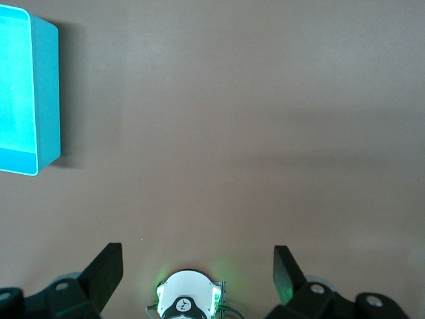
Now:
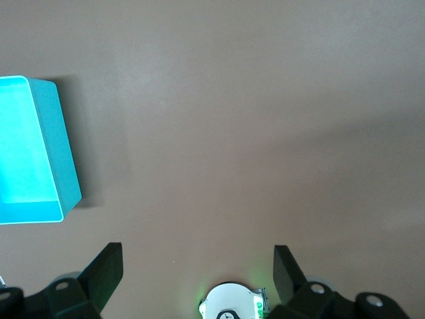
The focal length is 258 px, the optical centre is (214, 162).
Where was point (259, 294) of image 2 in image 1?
[219, 287]
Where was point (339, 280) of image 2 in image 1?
hidden
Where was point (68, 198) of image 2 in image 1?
[47, 153]
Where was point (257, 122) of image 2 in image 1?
[257, 121]
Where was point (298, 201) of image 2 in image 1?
[277, 205]
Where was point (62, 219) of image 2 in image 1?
[35, 173]
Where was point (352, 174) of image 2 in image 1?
[333, 191]
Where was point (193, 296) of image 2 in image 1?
[154, 277]
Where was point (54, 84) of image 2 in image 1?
[56, 28]
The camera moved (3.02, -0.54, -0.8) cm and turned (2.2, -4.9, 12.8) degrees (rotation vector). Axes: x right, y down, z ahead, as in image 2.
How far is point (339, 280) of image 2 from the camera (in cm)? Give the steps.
Match in image 1: hidden, so can't triangulate
Depth ≈ 72.3 cm
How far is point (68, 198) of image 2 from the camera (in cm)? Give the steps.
Match in image 1: (47, 153)
Lens distortion: small
Corrected for the turn = (47, 153) rotated by (-2.2, 4.9, -12.8) degrees = (79, 196)
Shift in x = 79 - 68 = 11 px
Pixels from centre = 79 - 214 = -135 px
Depth = (focal length × move right - pixels from centre × move ahead) / shift = (258 × 3.02 - (-135) × (-0.8)) / 11 = (779.16 - 108) / 11 = 671.16 / 11 = 61.0 cm
